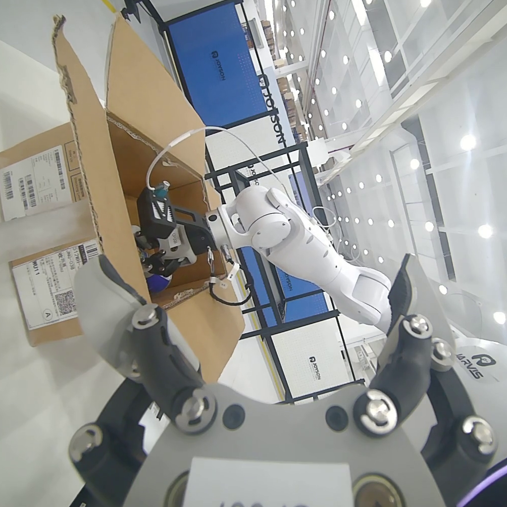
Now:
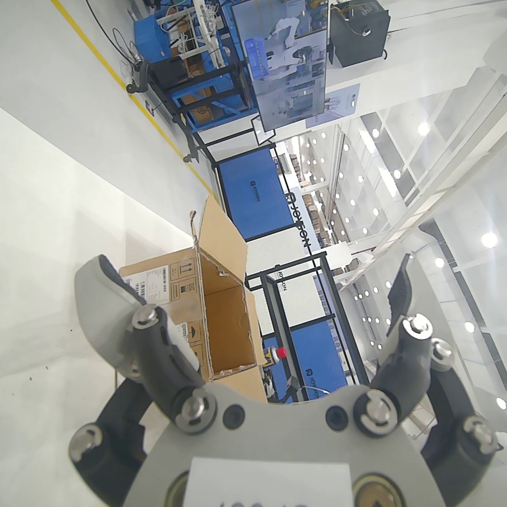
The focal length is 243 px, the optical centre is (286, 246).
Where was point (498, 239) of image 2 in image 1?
[476, 142]
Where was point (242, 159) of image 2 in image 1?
[198, 19]
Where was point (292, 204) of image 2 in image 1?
[265, 89]
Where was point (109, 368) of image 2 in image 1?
[7, 306]
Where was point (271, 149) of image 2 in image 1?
[238, 7]
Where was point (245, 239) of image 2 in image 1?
[209, 129]
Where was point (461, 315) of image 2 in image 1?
[424, 216]
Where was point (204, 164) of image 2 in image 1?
[148, 25]
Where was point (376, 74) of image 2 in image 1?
out of view
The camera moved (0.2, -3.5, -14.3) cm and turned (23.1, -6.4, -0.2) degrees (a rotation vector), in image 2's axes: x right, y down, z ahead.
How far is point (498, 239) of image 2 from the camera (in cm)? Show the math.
Same point in image 1: (476, 142)
Lens distortion: too large to triangulate
Depth by eye ≈ 588.8 cm
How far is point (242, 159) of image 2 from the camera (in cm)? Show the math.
Same point in image 1: (198, 19)
Lens distortion: too large to triangulate
Depth by eye ≈ 414.1 cm
